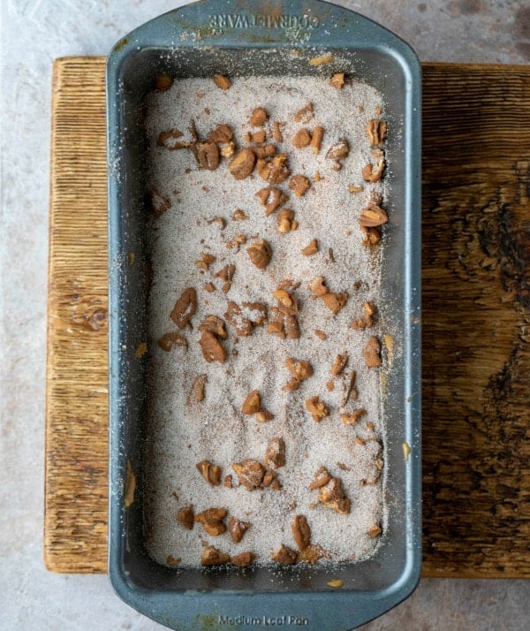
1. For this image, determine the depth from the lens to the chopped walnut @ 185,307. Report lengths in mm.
406 mm
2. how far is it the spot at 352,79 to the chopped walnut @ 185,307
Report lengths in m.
0.116 m
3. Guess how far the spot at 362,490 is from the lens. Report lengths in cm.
40.9 cm
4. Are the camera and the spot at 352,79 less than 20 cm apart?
nope
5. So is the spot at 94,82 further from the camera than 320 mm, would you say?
yep
